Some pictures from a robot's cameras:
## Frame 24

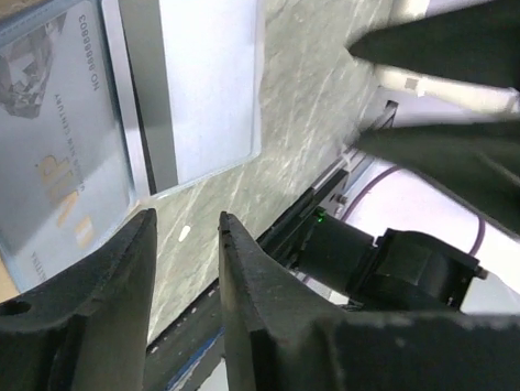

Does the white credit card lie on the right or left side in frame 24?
Left
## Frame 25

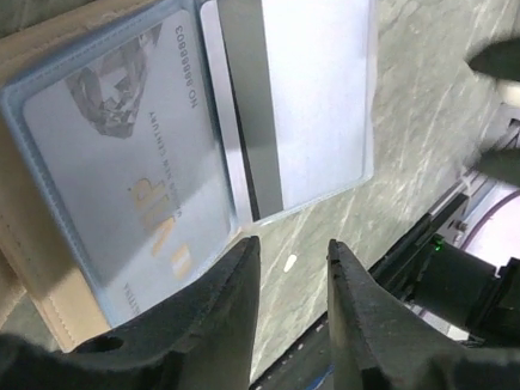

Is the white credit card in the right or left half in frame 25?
Left
